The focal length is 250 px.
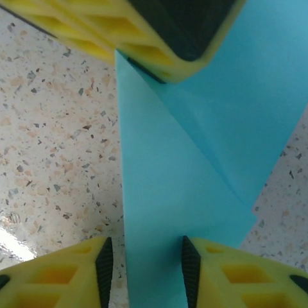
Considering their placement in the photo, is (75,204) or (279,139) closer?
(75,204)

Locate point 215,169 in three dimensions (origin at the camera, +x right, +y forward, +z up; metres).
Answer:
(0.027, 0.114, -0.007)

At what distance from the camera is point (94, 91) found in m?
0.107

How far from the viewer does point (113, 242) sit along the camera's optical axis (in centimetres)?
10.7

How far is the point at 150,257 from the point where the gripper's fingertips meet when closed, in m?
0.010

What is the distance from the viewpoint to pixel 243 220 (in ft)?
0.391

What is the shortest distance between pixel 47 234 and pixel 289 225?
0.374ft

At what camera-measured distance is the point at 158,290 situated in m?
0.104

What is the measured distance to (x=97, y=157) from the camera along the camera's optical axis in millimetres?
107

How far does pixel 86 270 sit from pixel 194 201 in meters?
0.058

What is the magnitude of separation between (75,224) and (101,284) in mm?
37

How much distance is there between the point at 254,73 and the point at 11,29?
0.110 meters

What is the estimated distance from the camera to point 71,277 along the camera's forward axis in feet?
0.223

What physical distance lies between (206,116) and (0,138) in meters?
0.088

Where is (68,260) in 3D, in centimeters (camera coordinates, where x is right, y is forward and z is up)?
(-2.4, 6.9, -3.0)

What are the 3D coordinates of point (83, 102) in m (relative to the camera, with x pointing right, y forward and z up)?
(-0.030, 0.106, 0.022)

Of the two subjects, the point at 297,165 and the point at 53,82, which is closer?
the point at 53,82

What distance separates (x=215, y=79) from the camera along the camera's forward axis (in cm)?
11.7

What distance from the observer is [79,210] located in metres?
0.104

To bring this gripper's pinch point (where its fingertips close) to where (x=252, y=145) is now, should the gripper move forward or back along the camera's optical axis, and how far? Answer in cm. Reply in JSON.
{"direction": "forward", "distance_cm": 2.8}

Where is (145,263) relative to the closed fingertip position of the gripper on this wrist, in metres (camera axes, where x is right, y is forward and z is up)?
(-0.001, 0.007, -0.008)

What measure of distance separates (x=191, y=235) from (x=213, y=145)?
4.1 cm

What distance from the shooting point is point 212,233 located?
113 mm

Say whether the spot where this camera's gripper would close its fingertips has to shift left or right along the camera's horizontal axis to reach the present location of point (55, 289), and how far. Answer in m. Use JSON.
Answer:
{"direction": "left", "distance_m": 0.020}
